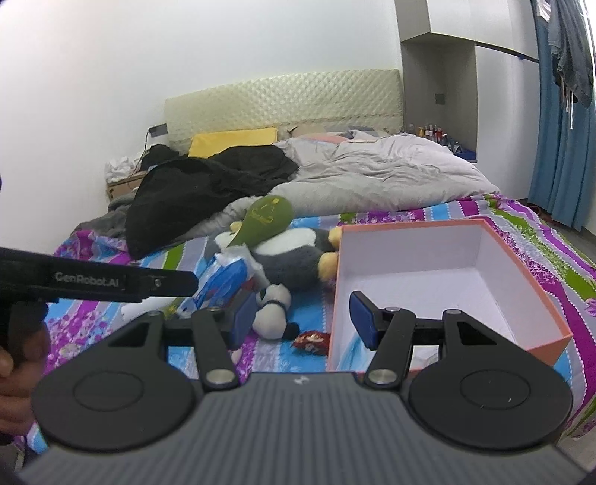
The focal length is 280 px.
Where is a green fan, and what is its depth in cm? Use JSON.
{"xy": [266, 220], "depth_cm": 55.0}
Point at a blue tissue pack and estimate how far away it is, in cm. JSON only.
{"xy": [220, 284], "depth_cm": 45.1}
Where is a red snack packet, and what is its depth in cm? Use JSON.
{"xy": [311, 340], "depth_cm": 40.2}
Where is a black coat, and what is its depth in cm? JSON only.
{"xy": [201, 190], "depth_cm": 74.3}
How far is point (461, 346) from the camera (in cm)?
6.2
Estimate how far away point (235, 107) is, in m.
1.85
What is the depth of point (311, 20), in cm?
164.1
